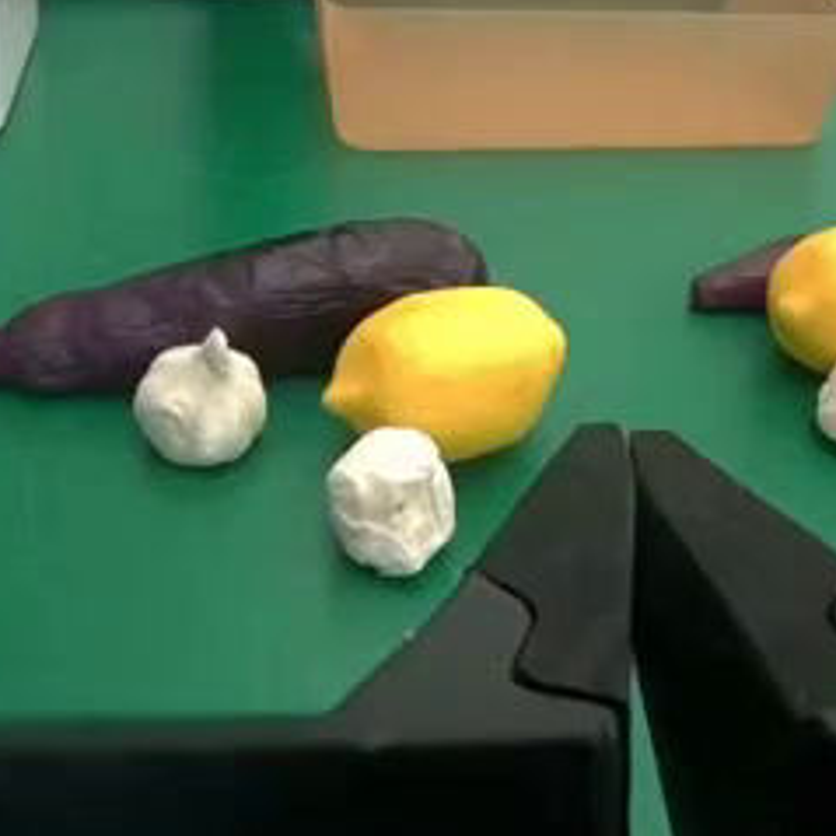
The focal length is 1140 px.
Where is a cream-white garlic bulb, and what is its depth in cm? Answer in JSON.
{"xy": [386, 480], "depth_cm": 27.6}
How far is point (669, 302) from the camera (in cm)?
41.6
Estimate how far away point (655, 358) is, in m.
0.383
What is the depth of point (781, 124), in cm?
53.5
